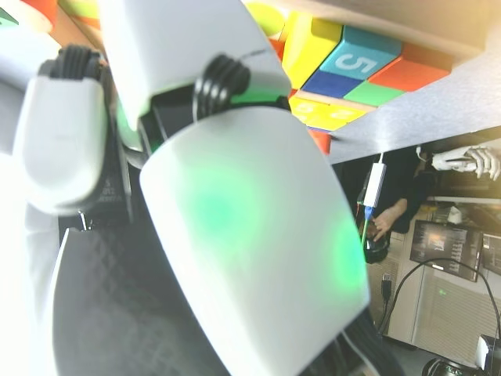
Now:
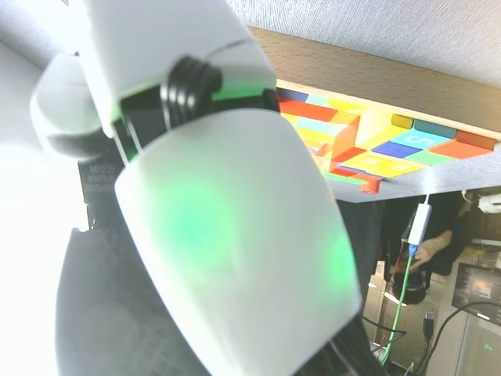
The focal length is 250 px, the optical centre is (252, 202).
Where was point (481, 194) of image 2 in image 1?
[434, 152]
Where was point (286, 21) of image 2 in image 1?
out of view
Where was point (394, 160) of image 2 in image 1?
[333, 104]
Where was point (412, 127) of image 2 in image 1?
[342, 39]
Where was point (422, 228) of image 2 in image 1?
[377, 189]
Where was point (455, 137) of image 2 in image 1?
[402, 53]
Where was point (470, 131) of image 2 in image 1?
[421, 44]
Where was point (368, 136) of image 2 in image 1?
[290, 62]
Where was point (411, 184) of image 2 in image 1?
[363, 142]
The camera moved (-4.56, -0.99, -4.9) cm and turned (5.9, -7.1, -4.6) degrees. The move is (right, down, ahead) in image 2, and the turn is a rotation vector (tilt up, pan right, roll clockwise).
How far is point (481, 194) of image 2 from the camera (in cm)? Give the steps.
Match in image 1: (434, 152)
Lens distortion: too large to triangulate
Estimated depth ≈ 93.2 cm
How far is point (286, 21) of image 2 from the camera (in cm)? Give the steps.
Match in image 1: out of view, so can't triangulate
Estimated depth ≈ 14.1 cm
